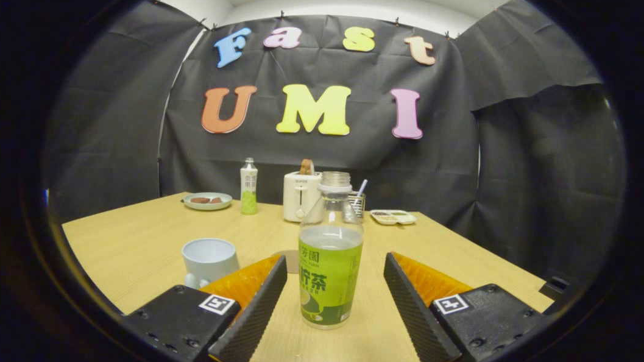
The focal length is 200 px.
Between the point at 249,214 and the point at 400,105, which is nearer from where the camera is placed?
the point at 249,214

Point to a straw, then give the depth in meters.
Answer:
(363, 186), 0.698 meters

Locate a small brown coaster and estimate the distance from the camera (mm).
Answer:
(291, 259), 355 mm

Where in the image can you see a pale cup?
(209, 259)

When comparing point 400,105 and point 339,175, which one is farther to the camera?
point 400,105

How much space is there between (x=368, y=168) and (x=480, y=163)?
0.622 m

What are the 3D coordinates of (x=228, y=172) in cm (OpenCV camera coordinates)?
(-46.6, -4.7, 89.3)

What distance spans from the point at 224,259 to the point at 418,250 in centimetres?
40.3

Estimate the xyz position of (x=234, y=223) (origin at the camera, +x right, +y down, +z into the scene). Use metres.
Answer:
(-0.262, 0.146, 0.528)

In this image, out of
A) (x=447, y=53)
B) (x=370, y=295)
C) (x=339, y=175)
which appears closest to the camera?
(x=339, y=175)

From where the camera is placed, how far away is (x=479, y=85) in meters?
0.664

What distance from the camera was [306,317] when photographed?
16.9cm

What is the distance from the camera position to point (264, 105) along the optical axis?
88.7 cm

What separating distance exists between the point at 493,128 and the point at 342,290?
41.12 inches

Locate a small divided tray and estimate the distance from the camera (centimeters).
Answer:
(393,216), 65.2 centimeters

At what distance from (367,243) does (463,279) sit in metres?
0.257

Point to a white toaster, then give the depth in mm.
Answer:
(301, 195), 581 mm

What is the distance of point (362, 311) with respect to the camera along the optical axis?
7.83 inches

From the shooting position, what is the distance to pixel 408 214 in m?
0.677

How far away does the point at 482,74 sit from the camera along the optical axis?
0.609 meters

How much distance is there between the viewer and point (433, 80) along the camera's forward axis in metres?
0.804

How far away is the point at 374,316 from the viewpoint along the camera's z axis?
0.186 meters

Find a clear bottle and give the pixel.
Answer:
(330, 258)
